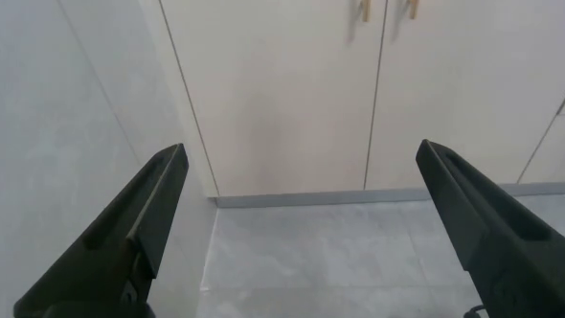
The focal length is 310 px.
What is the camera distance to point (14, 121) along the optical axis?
11.89 inches

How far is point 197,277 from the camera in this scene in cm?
74.2

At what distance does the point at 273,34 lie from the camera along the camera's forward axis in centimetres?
57.2

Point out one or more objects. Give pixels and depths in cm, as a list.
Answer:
- grey floor [321,268]: 78.4 cm

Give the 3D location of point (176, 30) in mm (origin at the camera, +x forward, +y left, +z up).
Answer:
(557, 190, 231)

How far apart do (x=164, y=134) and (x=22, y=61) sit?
0.285 meters

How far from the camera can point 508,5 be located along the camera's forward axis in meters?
0.555

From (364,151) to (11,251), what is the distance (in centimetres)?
66.5

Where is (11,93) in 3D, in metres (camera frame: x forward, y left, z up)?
(0.300, 0.267, 0.065)

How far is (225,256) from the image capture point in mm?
817

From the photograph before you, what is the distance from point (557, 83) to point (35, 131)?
0.917m

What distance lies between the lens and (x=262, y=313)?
0.706m

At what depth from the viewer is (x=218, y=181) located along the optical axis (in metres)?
0.791

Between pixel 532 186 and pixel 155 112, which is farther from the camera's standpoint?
pixel 532 186

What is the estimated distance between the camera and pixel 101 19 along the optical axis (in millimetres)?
433

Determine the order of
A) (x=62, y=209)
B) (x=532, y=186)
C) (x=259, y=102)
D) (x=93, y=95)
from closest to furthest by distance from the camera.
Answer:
(x=62, y=209), (x=93, y=95), (x=259, y=102), (x=532, y=186)

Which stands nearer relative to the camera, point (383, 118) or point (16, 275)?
point (16, 275)

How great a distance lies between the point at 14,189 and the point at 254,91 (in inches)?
17.11
